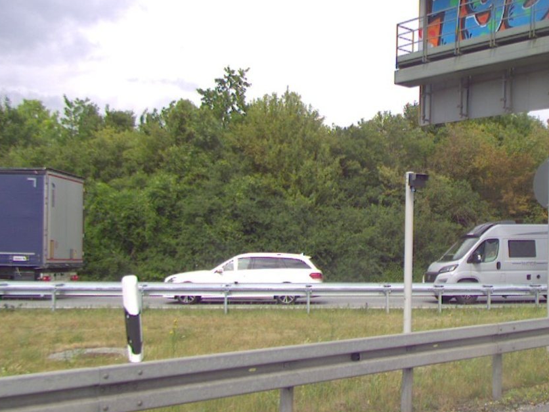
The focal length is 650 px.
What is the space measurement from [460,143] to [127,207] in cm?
1664

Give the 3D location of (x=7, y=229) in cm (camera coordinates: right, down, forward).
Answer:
(-814, 73, 2122)

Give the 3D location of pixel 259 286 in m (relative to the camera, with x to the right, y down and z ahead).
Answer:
(-0.36, 1.87, 15.81)

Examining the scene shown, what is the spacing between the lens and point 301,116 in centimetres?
2962

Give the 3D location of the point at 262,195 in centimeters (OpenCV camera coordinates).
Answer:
(-48, -43, 2831)

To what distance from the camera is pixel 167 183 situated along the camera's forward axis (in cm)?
2834

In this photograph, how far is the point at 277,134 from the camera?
97.0ft

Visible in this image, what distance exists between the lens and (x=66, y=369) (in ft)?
29.1

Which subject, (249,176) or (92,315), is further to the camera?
(249,176)

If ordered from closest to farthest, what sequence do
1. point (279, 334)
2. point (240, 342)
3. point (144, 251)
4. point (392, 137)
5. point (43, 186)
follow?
point (240, 342) → point (279, 334) → point (43, 186) → point (144, 251) → point (392, 137)

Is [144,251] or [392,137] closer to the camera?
[144,251]

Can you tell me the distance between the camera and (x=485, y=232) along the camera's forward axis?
19553 mm

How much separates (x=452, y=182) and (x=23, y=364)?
25.8 meters

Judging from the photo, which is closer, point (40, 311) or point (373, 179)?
point (40, 311)

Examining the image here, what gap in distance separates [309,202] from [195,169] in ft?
18.2

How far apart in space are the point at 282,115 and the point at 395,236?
7.20 meters

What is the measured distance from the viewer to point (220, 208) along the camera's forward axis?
28.4 m

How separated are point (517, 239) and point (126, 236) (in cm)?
1624

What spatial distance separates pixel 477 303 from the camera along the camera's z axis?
18.3 metres

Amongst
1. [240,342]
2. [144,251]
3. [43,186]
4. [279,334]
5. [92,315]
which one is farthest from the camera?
[144,251]

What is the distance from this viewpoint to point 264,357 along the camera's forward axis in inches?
362

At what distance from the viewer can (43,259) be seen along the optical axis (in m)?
21.0

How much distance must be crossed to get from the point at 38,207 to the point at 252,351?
13.5 meters
